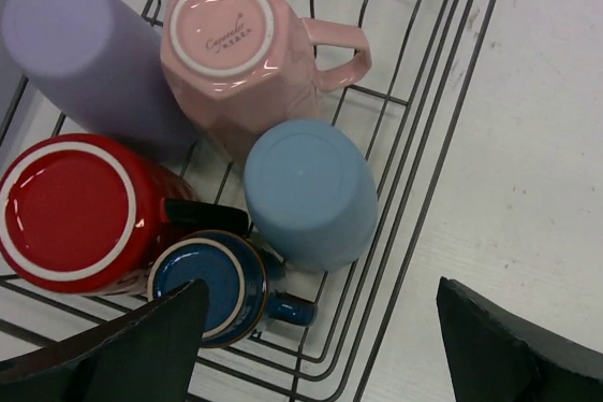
Q: Compared with the pink mug near [243, 75], which side is the red mug near [88, 212] on in the image, left or right?
A: left
Q: Quick one: is the gripper right or left of the lavender tumbler in the frame?
A: right
Q: in the image, relative to the light blue cup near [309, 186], is the red mug near [88, 212] left or right?
A: left
Q: If the lavender tumbler near [83, 46] marks the destination, how far should the dish rack near [290, 382] travel left/right, up/down and forward/back as the camera sees it? Measure in inches. Use signs: + is right and up and forward.
A: [-3.2, 7.5, -4.4]
Q: relative to the camera, is the red mug near [88, 212] farther or closer than the dish rack near [290, 382]?
A: closer
